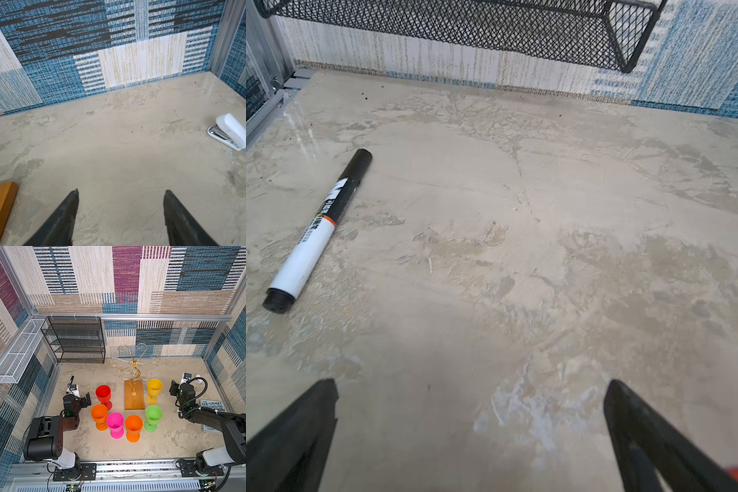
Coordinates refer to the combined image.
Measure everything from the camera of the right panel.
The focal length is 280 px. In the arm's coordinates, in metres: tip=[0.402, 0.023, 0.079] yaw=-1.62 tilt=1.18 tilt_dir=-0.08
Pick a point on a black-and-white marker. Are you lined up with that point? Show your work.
Black-and-white marker: pixel (318, 232)
Where the gripper would land, going straight down: (456, 429)
Gap right in the image ≈ -0.098 m
Gap up in the image ≈ 0.105 m
Image right, in the arm's axes = (cos(yaw), sin(yaw)) = (cos(-1.62), sin(-1.62)) = (-0.049, -0.999)
Image up, in the arm's axes = (-sin(yaw), cos(yaw)) = (0.999, -0.049)
Move = gap right × image right + gap up × image up = -0.098 × (-0.049, -0.999) + 0.105 × (0.999, -0.049) = (0.110, 0.093) m
Goal = tip + move = (0.402, 0.023) + (0.110, 0.093) = (0.512, 0.116) m
Length of the move = √(0.110² + 0.093²) = 0.144 m
Lined up (within 0.02 m)? 0.144 ≥ 0.02, so no
